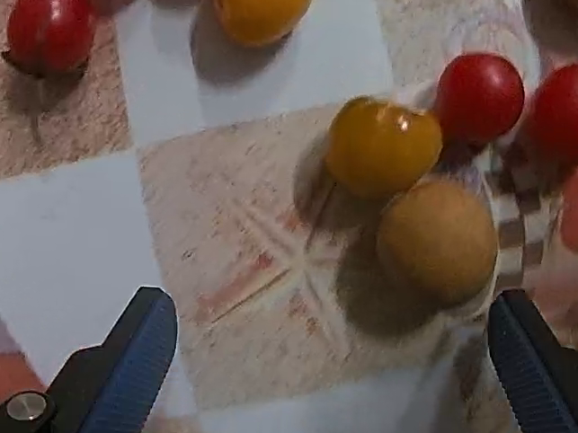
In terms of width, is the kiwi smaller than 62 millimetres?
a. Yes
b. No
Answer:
a
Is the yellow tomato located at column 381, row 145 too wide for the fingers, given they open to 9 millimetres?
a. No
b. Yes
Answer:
b
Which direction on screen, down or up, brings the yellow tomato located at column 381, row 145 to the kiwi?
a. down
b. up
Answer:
a
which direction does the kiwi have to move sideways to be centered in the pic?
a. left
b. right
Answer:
a
